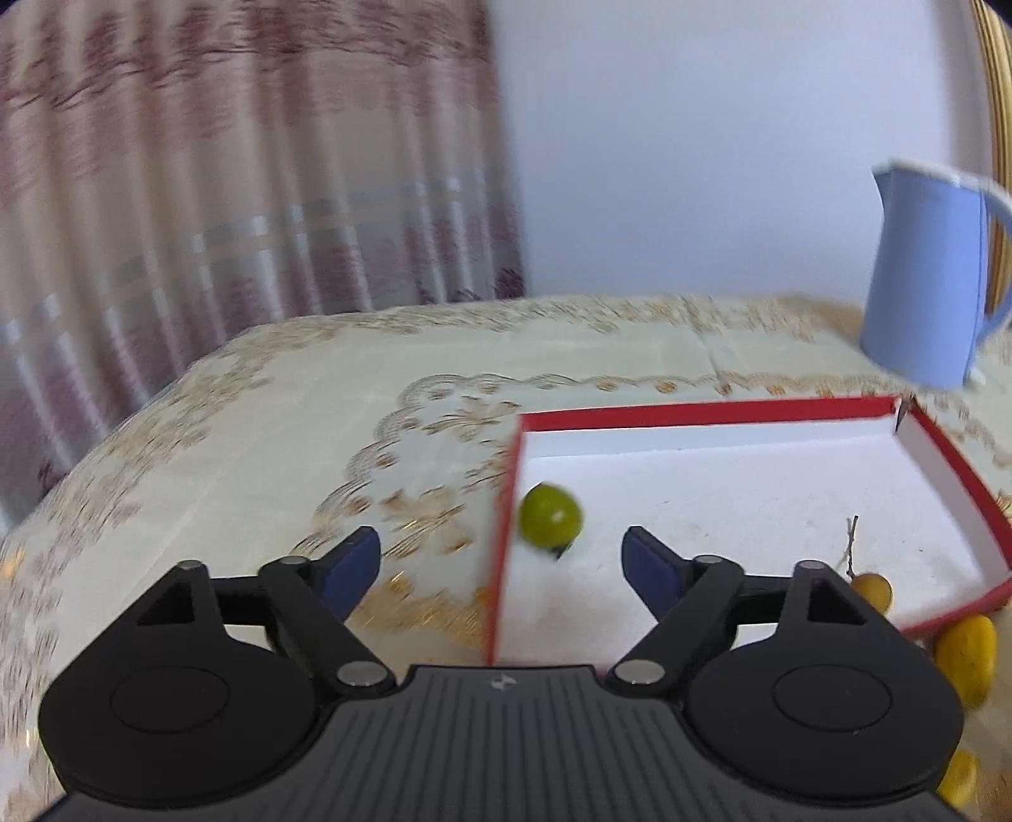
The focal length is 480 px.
[INFO] the green round fruit located at (549, 512) breadth: 36 millimeters
